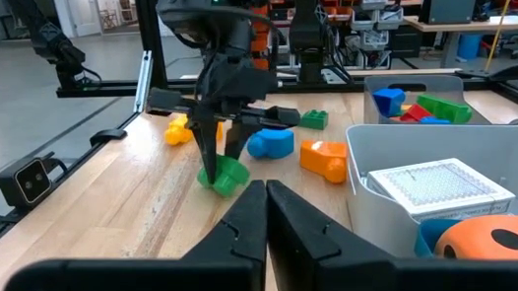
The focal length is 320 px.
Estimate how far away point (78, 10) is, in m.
4.631
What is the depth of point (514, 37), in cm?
319.5
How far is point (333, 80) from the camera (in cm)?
73.0
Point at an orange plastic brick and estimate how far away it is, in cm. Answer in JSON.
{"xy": [323, 155], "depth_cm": 40.1}
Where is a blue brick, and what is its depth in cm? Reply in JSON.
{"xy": [389, 97], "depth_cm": 43.9}
